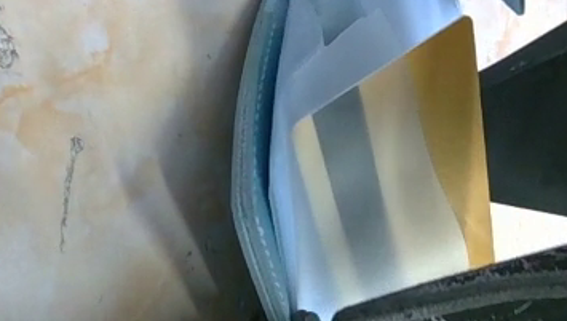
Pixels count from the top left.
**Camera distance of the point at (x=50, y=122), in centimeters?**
Roughly 10.8 centimeters from the viewpoint.

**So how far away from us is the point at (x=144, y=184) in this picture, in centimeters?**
It's 12.4 centimeters away.

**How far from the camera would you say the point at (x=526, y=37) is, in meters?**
Somewhere near 0.376 meters.

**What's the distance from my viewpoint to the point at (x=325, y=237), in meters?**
Looks like 0.156 meters.

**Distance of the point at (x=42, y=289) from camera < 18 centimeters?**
yes

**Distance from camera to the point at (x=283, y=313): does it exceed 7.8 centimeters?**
yes

